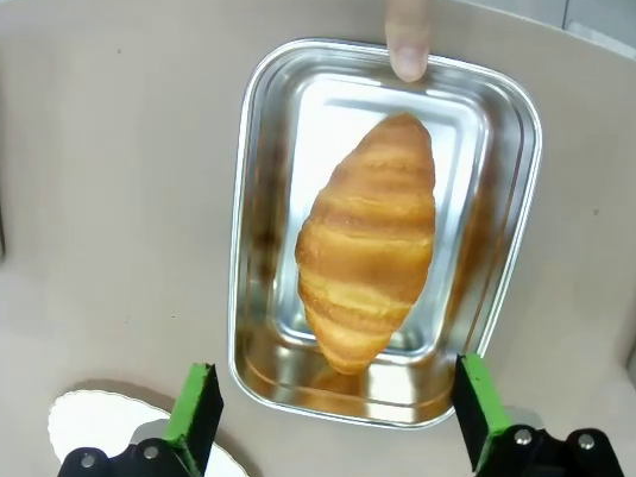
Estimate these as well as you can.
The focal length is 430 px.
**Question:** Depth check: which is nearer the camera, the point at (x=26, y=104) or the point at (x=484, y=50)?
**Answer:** point at (x=484, y=50)

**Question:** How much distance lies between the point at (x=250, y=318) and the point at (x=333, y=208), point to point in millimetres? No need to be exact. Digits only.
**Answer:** 80

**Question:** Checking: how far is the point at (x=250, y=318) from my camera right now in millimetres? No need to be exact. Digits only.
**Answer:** 233

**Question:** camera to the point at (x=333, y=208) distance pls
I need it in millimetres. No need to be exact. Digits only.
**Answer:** 203

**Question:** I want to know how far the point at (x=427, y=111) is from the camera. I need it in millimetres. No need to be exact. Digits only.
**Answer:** 210

